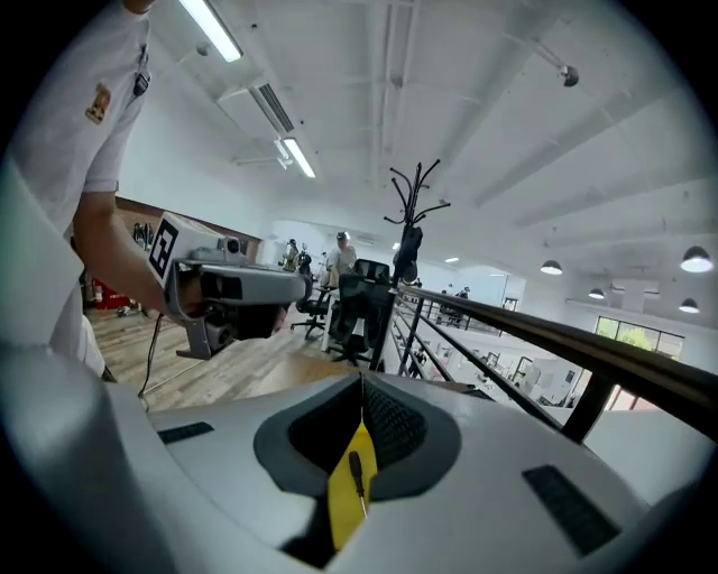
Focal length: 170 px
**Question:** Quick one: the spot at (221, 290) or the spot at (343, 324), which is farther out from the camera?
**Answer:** the spot at (343, 324)

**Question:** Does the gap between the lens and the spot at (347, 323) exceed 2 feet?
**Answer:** yes

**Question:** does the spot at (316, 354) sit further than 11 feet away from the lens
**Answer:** no

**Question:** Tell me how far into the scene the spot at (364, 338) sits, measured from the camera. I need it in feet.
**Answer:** 4.7 feet

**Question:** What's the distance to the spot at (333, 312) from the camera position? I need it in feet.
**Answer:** 5.4 feet

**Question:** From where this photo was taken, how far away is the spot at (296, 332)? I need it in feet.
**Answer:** 6.9 feet

